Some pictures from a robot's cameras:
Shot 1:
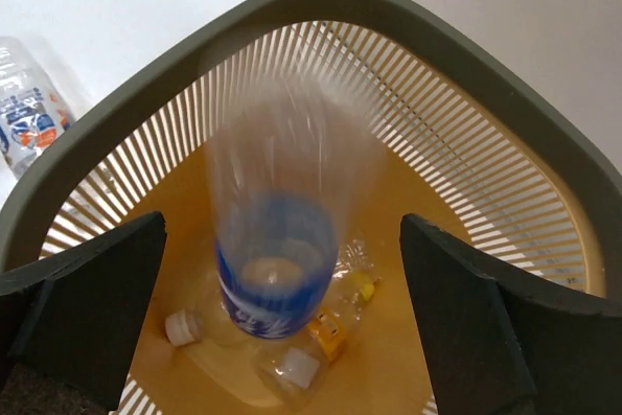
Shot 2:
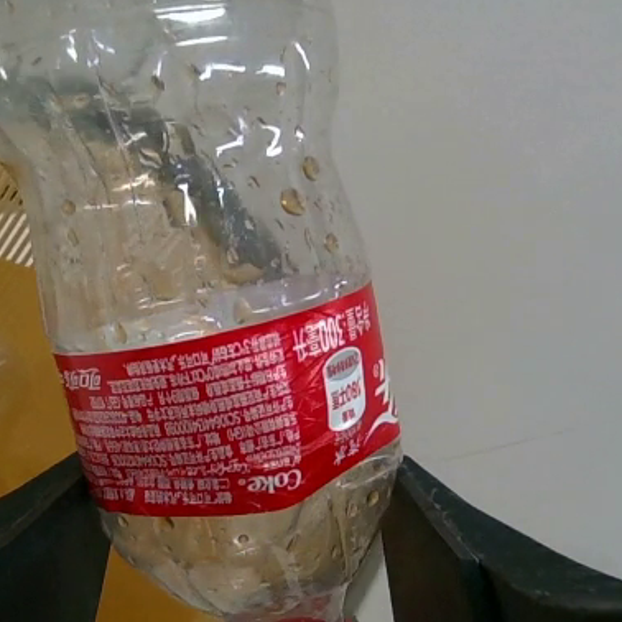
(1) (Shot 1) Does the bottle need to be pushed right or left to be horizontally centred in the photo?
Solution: Right.
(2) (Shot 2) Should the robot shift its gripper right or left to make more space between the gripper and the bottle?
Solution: Right.
